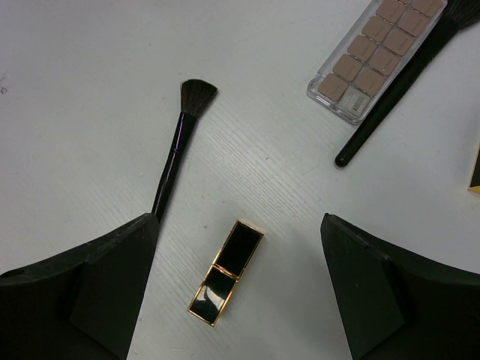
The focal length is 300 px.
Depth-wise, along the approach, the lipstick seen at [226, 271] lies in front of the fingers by 0.6 centimeters.
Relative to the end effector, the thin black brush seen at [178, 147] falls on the left.
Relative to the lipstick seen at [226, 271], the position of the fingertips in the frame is higher.
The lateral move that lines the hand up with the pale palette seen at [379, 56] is 11.3 centimeters to the right.
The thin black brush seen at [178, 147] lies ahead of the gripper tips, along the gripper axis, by 9.6 centimeters.
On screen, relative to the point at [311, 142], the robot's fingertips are lower.
